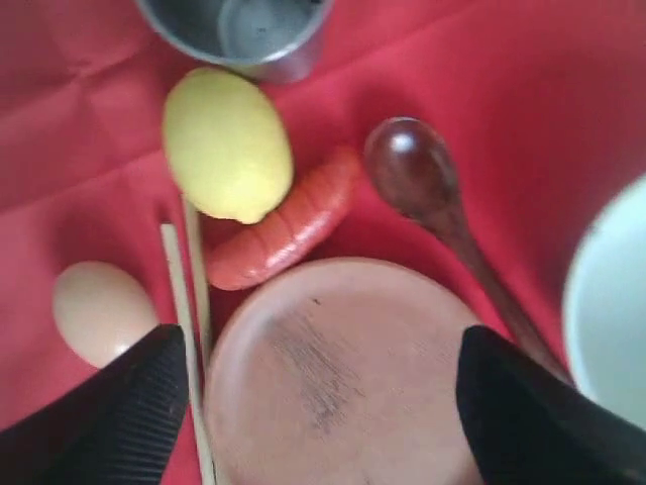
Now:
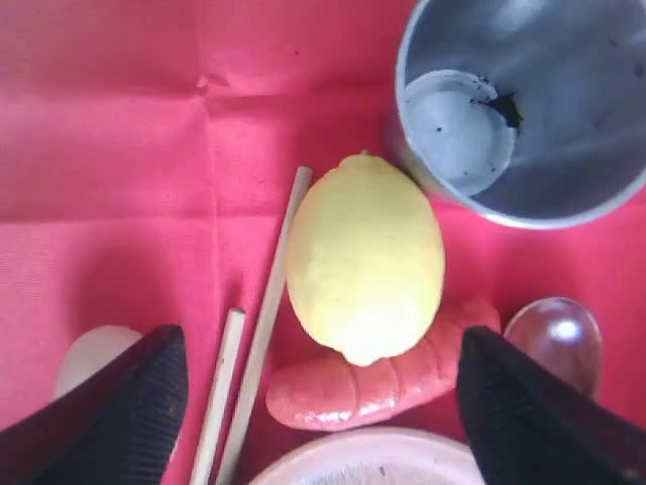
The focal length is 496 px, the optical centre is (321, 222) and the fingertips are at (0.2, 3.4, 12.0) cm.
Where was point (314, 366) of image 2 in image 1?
[231, 240]
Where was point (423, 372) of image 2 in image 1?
[303, 213]
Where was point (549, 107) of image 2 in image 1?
out of view
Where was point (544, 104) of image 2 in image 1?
out of view
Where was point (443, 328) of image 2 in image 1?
[312, 177]
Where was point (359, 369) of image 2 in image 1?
[260, 229]
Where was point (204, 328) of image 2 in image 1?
[148, 244]
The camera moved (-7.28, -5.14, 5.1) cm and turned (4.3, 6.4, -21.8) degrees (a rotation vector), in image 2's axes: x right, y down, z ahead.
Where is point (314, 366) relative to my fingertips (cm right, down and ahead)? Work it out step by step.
In image 1: (231, 240)
Lens distortion: small
With the camera's turn undone = (231, 240) rotated by (-4.3, -6.4, 21.8) degrees = (166, 231)
Disparity in x = 166 − 314 = -148 px
Pixels from centre = 166 − 321 = -155 px
Depth = (focal length × move right − pixels from centre × move ahead) ÷ disparity = (496 × (-7.28) − (-155) × 5.1) ÷ (-148) = (-3610.88 − (-790.5)) ÷ (-148) = -2820.38 ÷ (-148) = 19.1 cm
Right of the camera = (x − centre x) × depth ÷ focal length = (314 − 321) × 19.1 ÷ 496 = -0.3 cm
Down from the camera = (y − centre y) × depth ÷ focal length = (366 − 222) × 19.1 ÷ 496 = 5.5 cm
Offset = (right, down, depth) − fingertips = (-0.3, 5.5, 19.1) − (0.2, 3.4, 12.0) = (-0.5, 2.1, 7.1) cm
Is that point where the fingertips would close? no
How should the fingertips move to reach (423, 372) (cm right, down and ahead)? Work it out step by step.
In image 1: (303, 213)
Lens distortion: small
With the camera's turn undone = (303, 213) rotated by (-4.3, -6.4, 21.8) degrees = (246, 233)
Disparity in x = 246 − 423 = -177 px
Pixels from centre = 246 − 321 = -75 px
Depth = (focal length × move right − pixels from centre × move ahead) ÷ disparity = (496 × (-7.28) − (-75) × 5.1) ÷ (-177) = (-3610.88 − (-382.5)) ÷ (-177) = -3228.38 ÷ (-177) = 18.2 cm
Right of the camera = (x − centre x) × depth ÷ focal length = (423 − 321) × 18.2 ÷ 496 = 3.7 cm
Down from the camera = (y − centre y) × depth ÷ focal length = (372 − 222) × 18.2 ÷ 496 = 5.5 cm
Offset = (right, down, depth) − fingertips = (3.7, 5.5, 18.2) − (0.2, 3.4, 12.0) = (3.5, 2.1, 6.2) cm
Is that point where the fingertips would close? no
